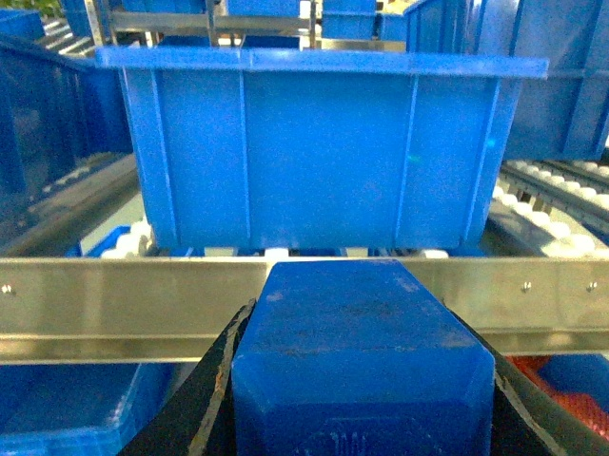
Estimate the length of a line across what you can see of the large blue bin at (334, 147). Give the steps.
Physical span ≈ 31.5 cm
Edges: (134, 147), (502, 147)
Apparent span = 502 - 134 = 368 px
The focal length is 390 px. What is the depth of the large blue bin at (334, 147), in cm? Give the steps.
Depth = focal length × physical span / apparent span = 390 × 31.5 / 368 = 33.4 cm
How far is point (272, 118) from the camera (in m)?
0.310
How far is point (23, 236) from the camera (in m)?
0.365
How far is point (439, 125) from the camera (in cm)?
32.2
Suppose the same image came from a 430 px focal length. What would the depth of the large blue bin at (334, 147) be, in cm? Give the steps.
Depth = focal length × physical span / apparent span = 430 × 31.5 / 368 = 36.8 cm
